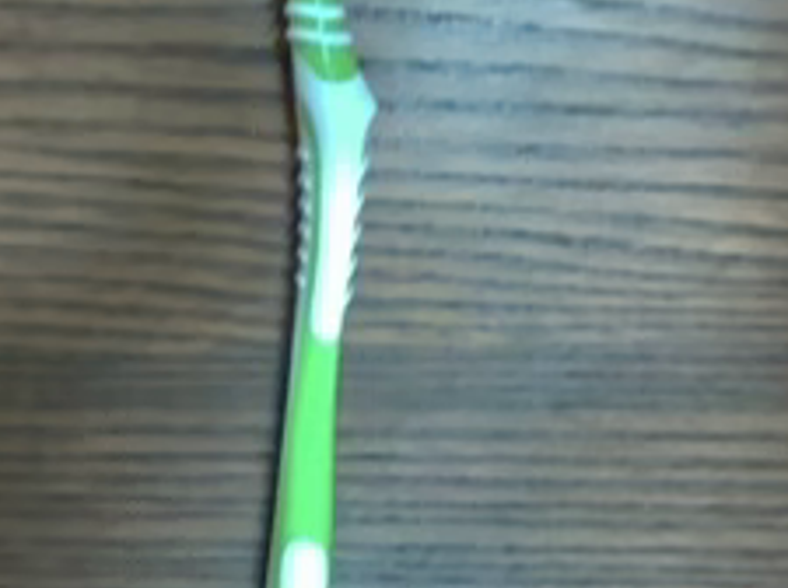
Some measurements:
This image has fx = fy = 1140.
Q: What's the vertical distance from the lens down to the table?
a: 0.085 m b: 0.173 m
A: b
